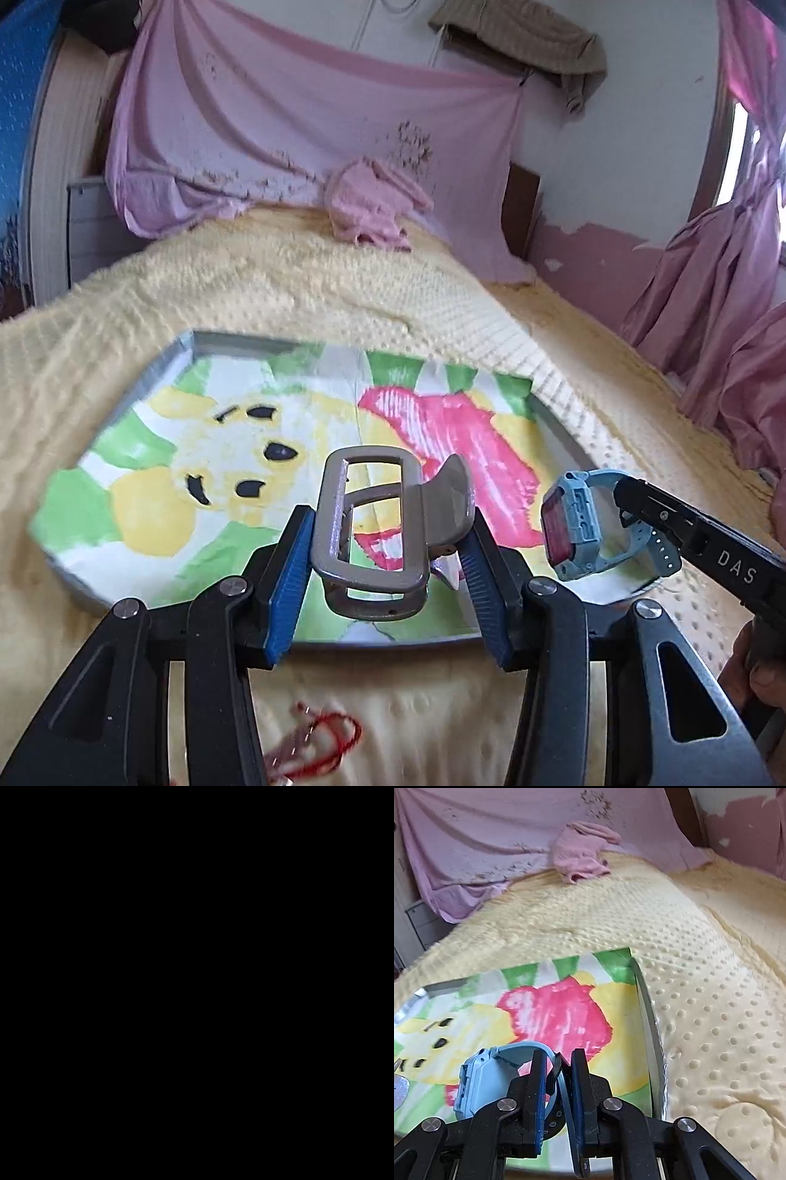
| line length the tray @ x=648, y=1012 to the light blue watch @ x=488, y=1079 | 156 mm. |
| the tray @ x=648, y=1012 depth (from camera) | 226 mm. |
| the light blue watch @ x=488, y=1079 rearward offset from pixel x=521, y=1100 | 41 mm. |
